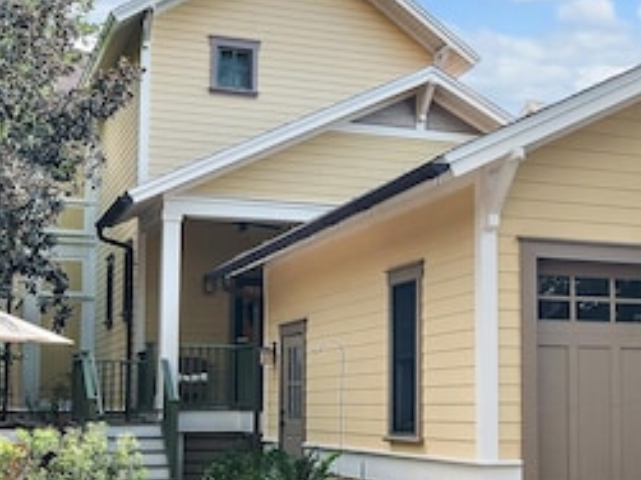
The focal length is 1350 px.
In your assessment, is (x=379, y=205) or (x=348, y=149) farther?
(x=348, y=149)

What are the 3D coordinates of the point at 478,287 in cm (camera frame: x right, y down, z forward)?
(121, 36, 1030)

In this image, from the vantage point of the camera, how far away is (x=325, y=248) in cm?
1452

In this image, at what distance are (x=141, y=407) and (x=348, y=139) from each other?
4701 millimetres

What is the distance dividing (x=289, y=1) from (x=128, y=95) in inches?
143

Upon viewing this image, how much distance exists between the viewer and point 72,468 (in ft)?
35.9

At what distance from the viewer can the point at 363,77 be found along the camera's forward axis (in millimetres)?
22090

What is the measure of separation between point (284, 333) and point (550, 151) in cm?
629

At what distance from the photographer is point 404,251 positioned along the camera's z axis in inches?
471

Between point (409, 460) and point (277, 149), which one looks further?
point (277, 149)

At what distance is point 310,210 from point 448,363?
26.2 ft

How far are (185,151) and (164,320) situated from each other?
3.93 meters

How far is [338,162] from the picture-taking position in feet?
62.4

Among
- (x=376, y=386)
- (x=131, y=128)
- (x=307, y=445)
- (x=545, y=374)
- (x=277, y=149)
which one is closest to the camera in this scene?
(x=545, y=374)

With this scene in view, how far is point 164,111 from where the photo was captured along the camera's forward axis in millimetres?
20972

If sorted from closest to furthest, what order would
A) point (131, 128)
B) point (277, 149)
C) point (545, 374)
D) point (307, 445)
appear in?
1. point (545, 374)
2. point (307, 445)
3. point (277, 149)
4. point (131, 128)

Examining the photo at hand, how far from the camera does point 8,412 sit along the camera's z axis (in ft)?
72.7

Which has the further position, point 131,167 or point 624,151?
point 131,167

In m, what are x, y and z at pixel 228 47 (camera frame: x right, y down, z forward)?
(-1.46, -3.06, 21.33)

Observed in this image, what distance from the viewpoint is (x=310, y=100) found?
21687 millimetres

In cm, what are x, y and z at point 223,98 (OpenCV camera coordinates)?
(-153, -224, 2133)

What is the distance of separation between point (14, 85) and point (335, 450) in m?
7.75

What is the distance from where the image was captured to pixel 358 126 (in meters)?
19.2
